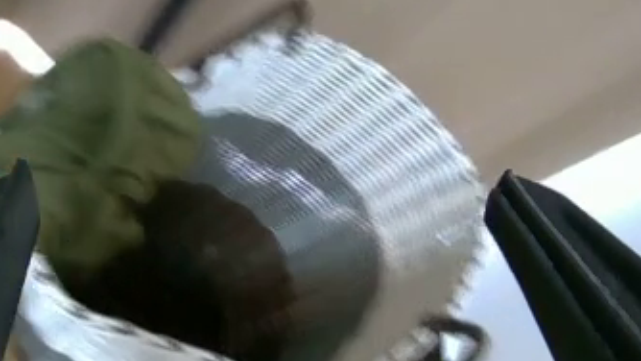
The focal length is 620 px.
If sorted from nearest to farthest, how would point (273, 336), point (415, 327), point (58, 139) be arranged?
point (58, 139)
point (415, 327)
point (273, 336)

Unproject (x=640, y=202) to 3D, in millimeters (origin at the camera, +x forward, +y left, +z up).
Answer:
(1013, -468, -36)

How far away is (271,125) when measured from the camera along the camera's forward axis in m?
0.760

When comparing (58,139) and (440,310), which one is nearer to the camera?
(58,139)

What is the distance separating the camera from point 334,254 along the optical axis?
2.781 feet

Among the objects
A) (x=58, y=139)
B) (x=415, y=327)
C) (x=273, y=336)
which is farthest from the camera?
(x=273, y=336)

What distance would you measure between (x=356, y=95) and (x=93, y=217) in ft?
1.297

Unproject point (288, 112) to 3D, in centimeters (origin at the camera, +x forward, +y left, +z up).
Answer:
(74.2, 3.9, 7.9)

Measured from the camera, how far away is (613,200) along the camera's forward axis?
1.045 metres

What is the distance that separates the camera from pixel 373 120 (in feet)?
2.430

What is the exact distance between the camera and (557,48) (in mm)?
953

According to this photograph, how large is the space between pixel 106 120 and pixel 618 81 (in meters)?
0.826

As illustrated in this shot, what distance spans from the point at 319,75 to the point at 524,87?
44.2 centimetres

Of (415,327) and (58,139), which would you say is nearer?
(58,139)

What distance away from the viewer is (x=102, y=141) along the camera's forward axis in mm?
379

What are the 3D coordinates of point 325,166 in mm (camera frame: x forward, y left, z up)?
(803, -3, 17)

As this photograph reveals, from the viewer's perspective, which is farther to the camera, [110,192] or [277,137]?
[277,137]

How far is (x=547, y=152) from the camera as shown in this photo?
112.4 cm

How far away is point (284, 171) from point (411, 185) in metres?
0.160

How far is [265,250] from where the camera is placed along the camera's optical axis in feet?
2.934

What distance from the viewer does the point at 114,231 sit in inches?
16.34

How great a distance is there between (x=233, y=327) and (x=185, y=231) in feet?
0.540

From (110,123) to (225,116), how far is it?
0.351 m
